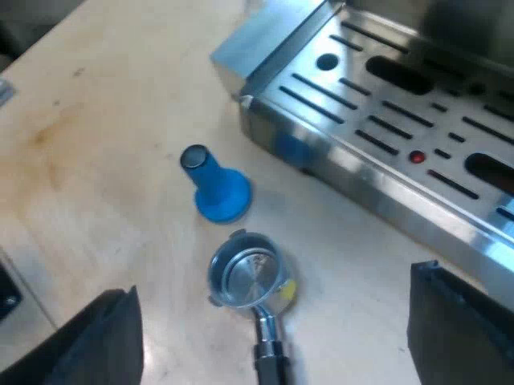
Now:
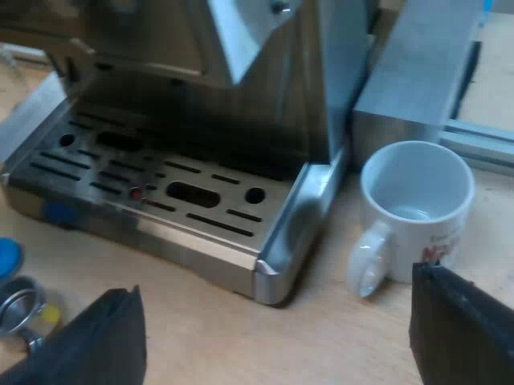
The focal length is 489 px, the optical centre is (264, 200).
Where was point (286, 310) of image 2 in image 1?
out of view
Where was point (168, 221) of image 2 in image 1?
[466, 213]
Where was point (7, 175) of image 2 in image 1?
[250, 97]
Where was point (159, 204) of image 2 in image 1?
[453, 184]
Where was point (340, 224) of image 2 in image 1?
out of view
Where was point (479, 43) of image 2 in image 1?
out of view
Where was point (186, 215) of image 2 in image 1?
[496, 210]
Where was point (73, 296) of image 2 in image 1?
[307, 264]
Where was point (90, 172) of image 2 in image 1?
[355, 113]
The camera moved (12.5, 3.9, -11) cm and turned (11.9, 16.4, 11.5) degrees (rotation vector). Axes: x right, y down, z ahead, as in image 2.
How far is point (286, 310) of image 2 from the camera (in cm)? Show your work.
In image 1: out of view, so can't triangulate
Estimated depth ≈ 42.6 cm
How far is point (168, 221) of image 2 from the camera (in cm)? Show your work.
In image 1: (466, 213)
Lens distortion: small
Corrected for the turn = (466, 213) rotated by (-11.9, -16.4, -11.5) degrees = (327, 287)
Disparity in x = 327 − 168 = 159 px
Pixels from centre = 327 − 264 = 63 px
Depth = (focal length × move right − pixels from centre × move ahead) ÷ disparity = (489 × 12.5 − 63 × (-11)) ÷ 159 = (6112.5 − (-693)) ÷ 159 = 6805.5 ÷ 159 = 42.8 cm
